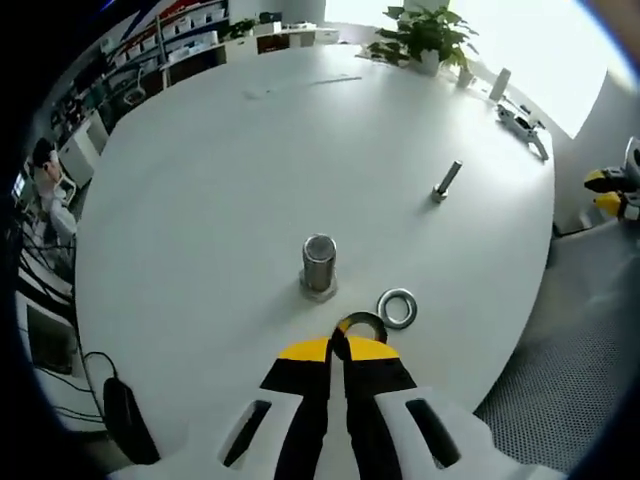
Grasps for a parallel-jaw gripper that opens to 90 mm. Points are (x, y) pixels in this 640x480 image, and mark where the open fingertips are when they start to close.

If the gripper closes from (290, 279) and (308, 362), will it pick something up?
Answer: No

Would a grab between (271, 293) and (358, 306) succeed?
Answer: No

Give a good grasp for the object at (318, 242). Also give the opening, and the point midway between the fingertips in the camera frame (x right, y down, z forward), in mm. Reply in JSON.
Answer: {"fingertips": [[314, 233], [330, 307]], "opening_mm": 55, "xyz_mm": [-8, 17, 142]}

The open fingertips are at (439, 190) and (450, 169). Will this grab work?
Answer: Yes

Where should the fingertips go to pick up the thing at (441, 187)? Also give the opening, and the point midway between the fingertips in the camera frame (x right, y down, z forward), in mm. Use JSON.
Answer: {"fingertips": [[431, 169], [463, 194]], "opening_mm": 47, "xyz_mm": [128, -70, 206]}

